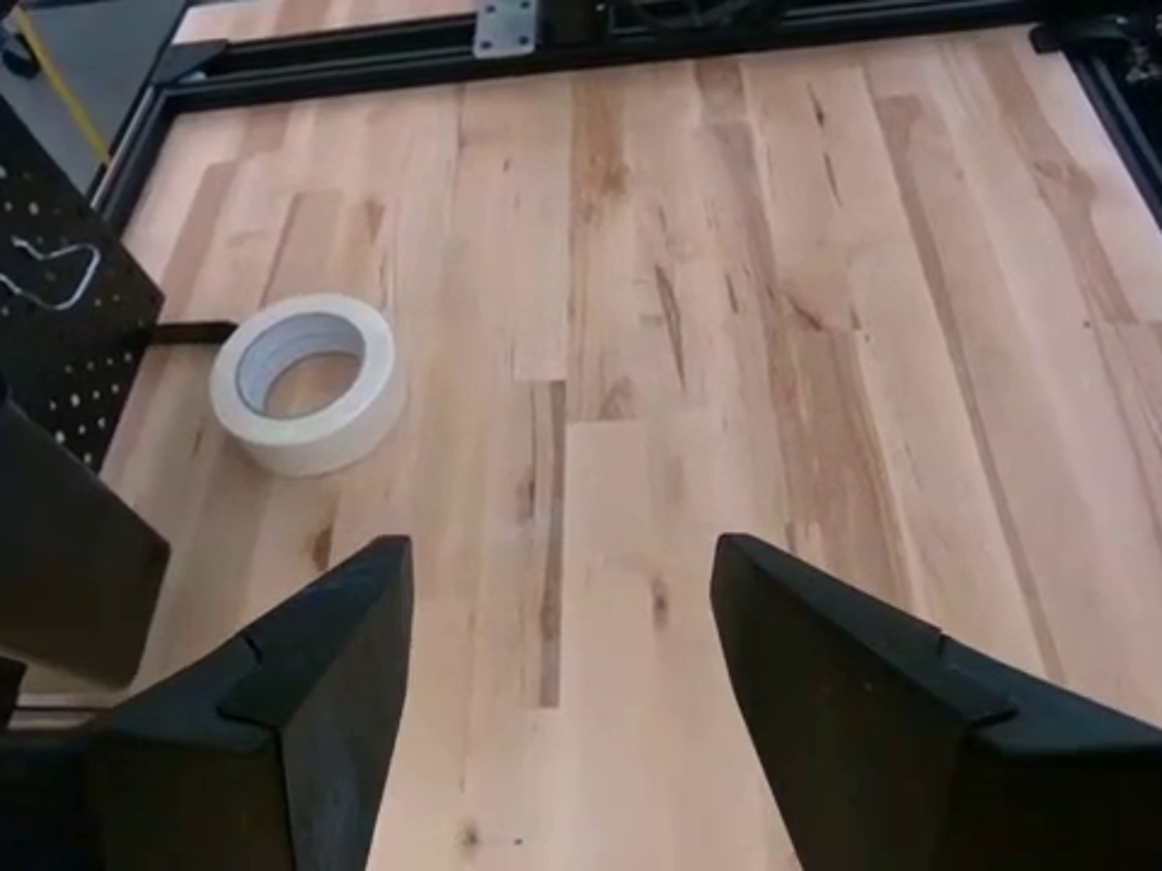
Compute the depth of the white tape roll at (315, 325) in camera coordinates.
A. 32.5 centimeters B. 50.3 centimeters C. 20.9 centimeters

B

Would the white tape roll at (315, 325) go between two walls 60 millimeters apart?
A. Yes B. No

B

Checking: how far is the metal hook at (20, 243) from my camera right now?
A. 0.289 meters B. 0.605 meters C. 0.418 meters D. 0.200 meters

C

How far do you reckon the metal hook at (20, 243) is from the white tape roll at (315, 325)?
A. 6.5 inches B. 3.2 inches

A

